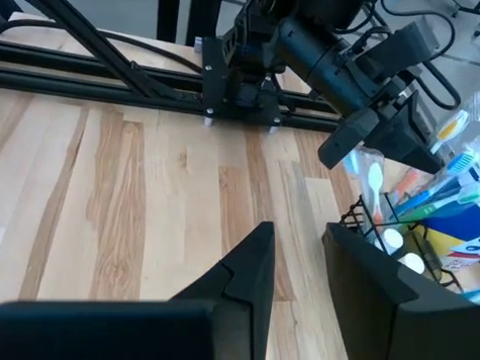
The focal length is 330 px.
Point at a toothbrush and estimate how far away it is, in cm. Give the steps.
Pixel: (454, 126)
Opposite edges: (431, 149), (467, 113)
Apparent size = √((467 − 431)² + (149 − 113)²) = 51 px
Actual size ≈ 4.8 cm
Depth = focal length × actual size / apparent size = 330 × 4.8 / 51 = 31.1 cm
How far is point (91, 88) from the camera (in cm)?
45.7
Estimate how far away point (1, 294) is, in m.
0.295
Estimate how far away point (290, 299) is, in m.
0.377
